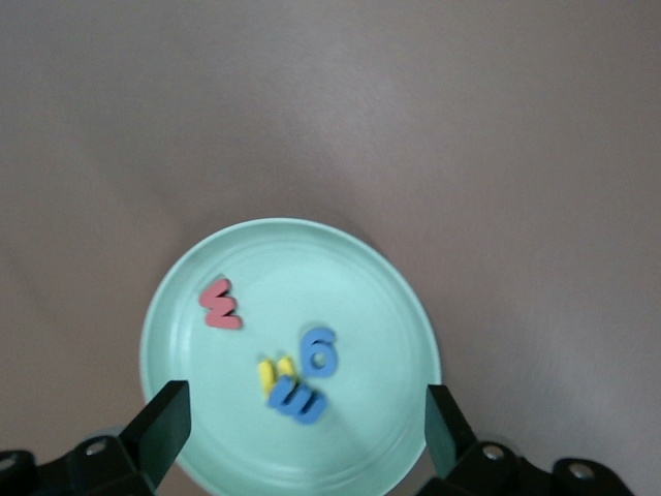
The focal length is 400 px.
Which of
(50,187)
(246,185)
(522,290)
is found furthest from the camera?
(50,187)

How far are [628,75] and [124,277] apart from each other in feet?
1.190

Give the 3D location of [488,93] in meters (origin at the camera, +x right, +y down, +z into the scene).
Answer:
(0.097, -0.100, 0.250)

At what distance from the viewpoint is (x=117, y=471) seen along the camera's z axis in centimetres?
9.4

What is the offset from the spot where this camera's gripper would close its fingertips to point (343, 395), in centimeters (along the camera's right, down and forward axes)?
(1.7, 3.6, 11.0)

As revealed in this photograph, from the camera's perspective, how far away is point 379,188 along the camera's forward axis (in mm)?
265

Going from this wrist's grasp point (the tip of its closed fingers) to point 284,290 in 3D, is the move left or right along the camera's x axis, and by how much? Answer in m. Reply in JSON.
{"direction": "left", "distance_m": 0.024}

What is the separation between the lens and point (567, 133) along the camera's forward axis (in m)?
0.244

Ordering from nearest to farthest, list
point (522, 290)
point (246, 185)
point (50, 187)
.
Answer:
point (522, 290) → point (246, 185) → point (50, 187)

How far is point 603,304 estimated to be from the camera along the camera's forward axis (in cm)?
24.8

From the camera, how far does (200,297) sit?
0.921ft

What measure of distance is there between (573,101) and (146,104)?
28.7cm

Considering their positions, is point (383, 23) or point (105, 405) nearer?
point (383, 23)

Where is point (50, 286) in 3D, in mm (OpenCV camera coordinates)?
(-224, 27, 313)

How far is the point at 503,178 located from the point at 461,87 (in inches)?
2.50

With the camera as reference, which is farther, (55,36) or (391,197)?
(55,36)

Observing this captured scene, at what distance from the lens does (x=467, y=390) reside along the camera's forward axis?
265mm

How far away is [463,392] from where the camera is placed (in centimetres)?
26.6

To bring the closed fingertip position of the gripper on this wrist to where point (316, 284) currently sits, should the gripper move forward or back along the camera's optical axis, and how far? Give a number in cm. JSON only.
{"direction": "forward", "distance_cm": 10.9}

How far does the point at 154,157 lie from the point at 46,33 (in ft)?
0.415

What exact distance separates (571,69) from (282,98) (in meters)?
0.182

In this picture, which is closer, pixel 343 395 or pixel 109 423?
pixel 343 395

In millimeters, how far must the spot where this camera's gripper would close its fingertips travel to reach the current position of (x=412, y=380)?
115

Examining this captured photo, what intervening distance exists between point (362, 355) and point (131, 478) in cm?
19.5

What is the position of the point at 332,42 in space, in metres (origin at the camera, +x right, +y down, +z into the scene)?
(-0.001, -0.139, 0.264)

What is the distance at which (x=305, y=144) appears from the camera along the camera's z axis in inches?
10.69

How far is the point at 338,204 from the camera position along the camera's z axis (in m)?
0.271
